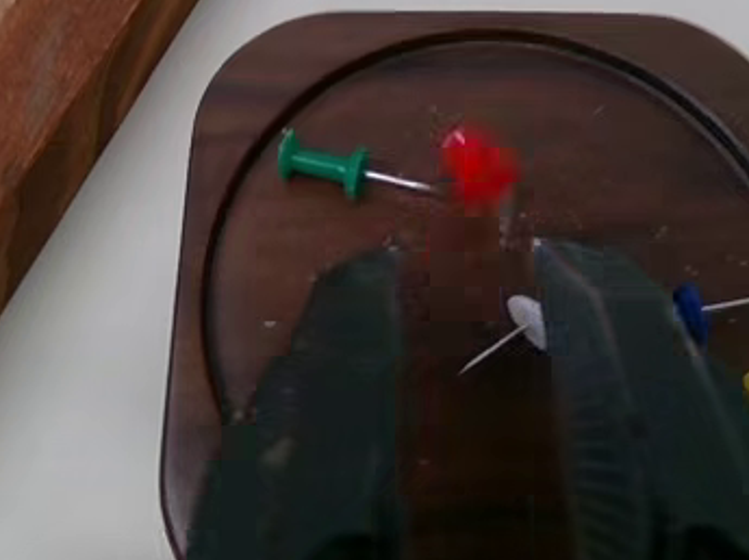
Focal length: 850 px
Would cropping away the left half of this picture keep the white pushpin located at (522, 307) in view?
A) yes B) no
A
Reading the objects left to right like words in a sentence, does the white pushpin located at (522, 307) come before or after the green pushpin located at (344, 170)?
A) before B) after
B
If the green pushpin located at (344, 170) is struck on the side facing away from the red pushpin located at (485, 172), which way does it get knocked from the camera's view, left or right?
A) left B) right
B
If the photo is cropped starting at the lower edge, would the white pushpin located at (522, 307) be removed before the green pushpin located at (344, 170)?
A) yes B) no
A
